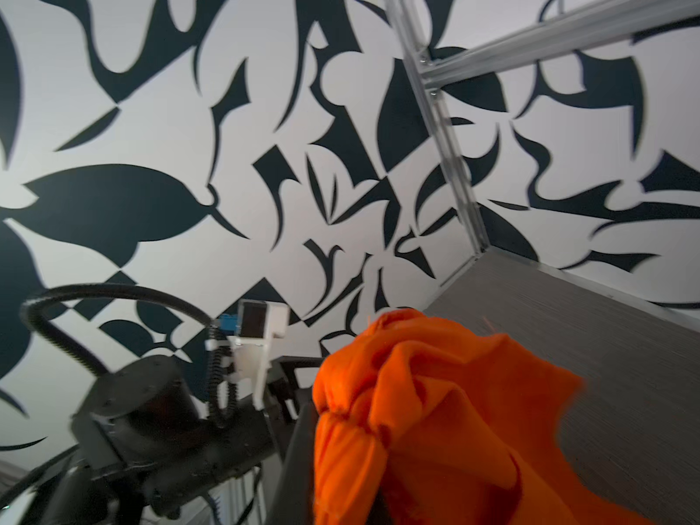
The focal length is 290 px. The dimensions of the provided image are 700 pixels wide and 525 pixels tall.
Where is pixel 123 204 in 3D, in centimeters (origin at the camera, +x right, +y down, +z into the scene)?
(-36.0, -8.7, 46.1)

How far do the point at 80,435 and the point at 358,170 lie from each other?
1.764ft

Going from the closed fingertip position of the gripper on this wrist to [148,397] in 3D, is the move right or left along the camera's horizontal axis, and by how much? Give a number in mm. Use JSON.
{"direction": "left", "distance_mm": 145}

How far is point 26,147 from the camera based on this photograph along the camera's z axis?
39.7cm

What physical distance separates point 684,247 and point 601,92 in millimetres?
231

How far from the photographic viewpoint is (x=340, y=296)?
685 millimetres

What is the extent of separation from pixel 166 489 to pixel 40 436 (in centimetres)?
50.4

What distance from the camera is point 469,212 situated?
2.400ft

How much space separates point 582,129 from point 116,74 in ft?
2.178

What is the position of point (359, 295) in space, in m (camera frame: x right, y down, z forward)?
(0.020, 0.075, 0.707)

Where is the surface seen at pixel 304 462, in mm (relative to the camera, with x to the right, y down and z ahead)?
(-11, 44, 69)

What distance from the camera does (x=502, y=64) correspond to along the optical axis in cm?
43.4

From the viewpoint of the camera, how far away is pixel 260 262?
58.2cm

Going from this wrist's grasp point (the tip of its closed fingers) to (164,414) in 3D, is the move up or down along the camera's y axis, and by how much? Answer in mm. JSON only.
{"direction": "down", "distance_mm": 57}

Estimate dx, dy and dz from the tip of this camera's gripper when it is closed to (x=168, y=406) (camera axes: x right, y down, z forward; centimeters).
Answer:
(-13.7, 5.2, 12.9)

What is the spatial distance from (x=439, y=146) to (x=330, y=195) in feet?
0.889

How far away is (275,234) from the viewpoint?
577 millimetres

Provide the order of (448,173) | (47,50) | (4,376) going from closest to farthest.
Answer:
(47,50), (4,376), (448,173)

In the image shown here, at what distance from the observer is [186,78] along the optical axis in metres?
0.447

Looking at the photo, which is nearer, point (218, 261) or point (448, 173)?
point (218, 261)

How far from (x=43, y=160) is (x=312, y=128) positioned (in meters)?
0.398

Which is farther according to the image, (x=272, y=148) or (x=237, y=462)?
(x=272, y=148)

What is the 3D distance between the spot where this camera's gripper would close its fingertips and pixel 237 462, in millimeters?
224

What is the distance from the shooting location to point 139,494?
0.243 m

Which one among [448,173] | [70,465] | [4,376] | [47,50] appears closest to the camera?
[70,465]

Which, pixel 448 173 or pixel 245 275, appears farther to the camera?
pixel 448 173

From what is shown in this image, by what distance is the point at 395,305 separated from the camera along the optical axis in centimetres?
76.1
